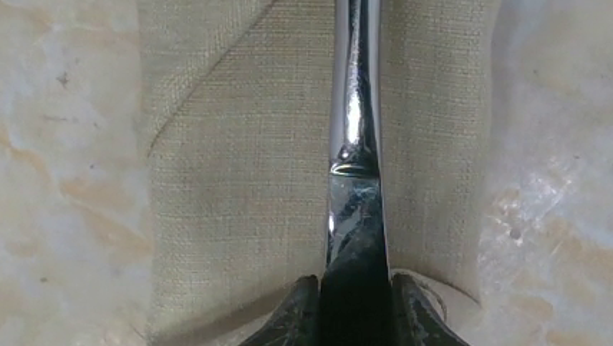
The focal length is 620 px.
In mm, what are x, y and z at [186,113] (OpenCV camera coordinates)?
(-28, -14, 154)

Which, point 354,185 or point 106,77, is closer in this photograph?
point 354,185

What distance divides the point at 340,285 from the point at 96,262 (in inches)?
3.32

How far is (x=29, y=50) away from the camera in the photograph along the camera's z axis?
17.2 centimetres

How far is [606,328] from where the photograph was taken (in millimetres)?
176

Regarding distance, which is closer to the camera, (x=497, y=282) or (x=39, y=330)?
(x=497, y=282)

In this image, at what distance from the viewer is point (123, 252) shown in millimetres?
187

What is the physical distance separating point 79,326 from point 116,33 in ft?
0.30

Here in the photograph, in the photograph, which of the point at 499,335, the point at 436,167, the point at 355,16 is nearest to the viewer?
the point at 355,16

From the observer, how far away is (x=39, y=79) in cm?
17.4

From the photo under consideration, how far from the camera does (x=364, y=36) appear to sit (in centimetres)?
13.7

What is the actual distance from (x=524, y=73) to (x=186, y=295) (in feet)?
0.35

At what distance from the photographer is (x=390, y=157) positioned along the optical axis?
15.6 centimetres

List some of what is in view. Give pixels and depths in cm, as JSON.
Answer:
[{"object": "plain beige-tan cloth napkin", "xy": [227, 137], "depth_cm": 15.5}, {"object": "slim silver metal knife", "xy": [355, 137], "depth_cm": 14.0}]

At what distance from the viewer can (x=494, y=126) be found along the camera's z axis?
0.533 feet

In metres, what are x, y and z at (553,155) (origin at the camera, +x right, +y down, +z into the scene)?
(0.067, -0.005, 0.163)

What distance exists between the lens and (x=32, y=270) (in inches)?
7.56

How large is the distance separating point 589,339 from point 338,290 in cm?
9.0
